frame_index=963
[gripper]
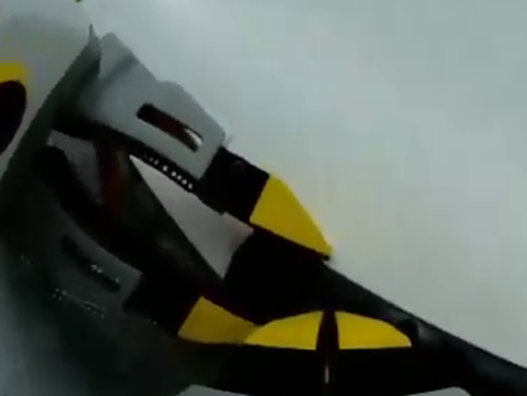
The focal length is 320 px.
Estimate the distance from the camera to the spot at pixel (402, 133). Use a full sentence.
The depth at the spot at pixel (402, 133) is 15.7 cm.
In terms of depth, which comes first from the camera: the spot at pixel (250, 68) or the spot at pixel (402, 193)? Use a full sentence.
The nearer to the camera, of the spot at pixel (250, 68) and the spot at pixel (402, 193), is the spot at pixel (402, 193).
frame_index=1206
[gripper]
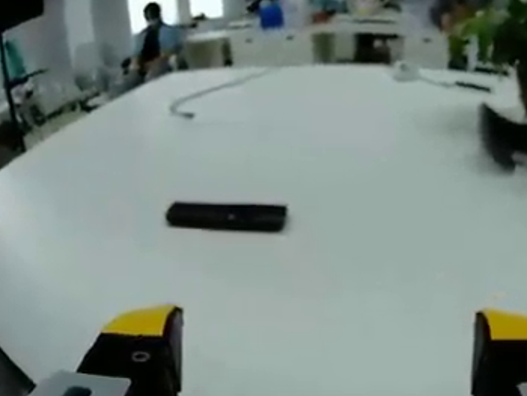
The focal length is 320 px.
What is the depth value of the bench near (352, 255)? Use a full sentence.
The distance between the lens and the bench near (352, 255) is 30.7 cm.
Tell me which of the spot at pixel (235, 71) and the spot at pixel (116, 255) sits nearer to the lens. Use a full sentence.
Depth-wise, of the spot at pixel (235, 71) and the spot at pixel (116, 255), the nearer is the spot at pixel (116, 255).
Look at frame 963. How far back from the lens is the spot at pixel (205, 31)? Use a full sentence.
Seen from the camera, the spot at pixel (205, 31) lies at a depth of 26.4 cm.
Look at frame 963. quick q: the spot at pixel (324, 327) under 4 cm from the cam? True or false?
false
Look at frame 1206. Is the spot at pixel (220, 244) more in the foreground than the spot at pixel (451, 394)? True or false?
false
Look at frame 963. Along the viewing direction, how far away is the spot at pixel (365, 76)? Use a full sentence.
Along the camera's viewing axis, the spot at pixel (365, 76) is 17.9 cm out.
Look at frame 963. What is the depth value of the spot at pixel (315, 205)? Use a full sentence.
Looking through the camera, the spot at pixel (315, 205) is about 16.3 cm away.
